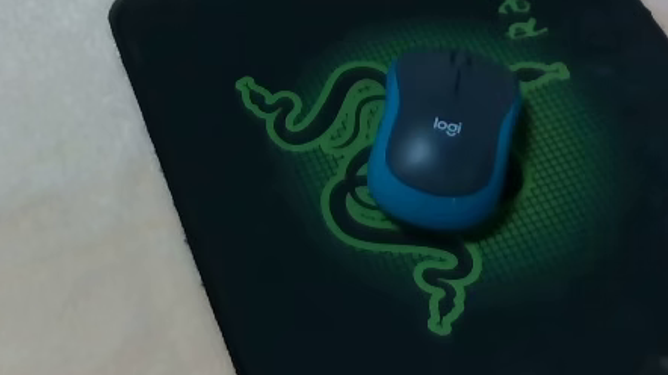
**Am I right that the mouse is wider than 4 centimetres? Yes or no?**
yes

